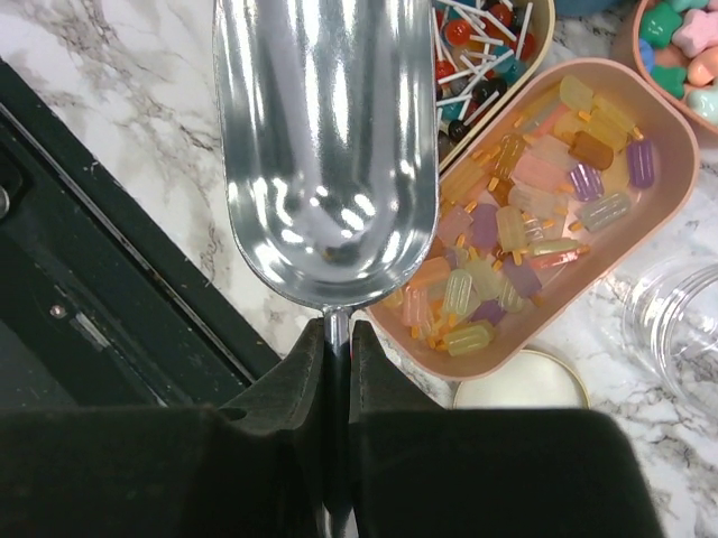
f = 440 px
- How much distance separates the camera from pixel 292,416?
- 7 centimeters
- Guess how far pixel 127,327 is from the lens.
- 35 centimeters
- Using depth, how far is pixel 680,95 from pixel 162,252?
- 35 centimeters
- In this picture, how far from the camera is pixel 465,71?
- 25 centimeters
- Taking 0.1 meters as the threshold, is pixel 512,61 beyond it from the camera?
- yes
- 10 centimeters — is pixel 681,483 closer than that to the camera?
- no
